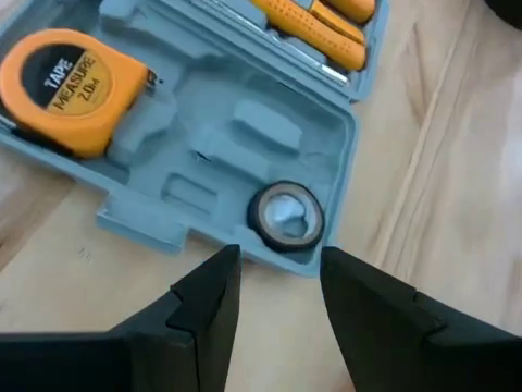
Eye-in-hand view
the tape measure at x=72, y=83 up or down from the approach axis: Up
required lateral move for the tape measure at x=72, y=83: Left
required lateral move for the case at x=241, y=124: Left
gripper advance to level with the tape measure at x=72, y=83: 9 cm
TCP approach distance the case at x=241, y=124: 13 cm
